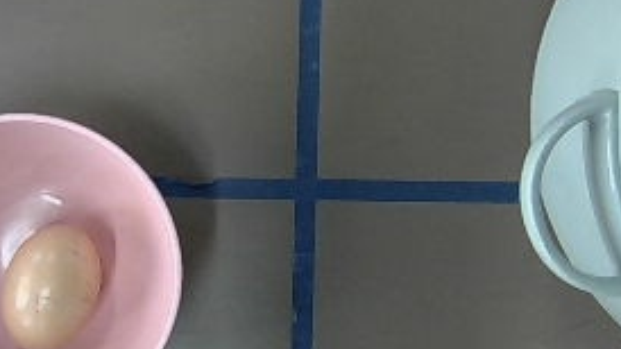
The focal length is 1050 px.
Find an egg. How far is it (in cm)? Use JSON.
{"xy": [55, 273], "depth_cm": 45.3}
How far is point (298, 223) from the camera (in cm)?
48.9
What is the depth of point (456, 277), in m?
0.49
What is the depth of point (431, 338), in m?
0.49
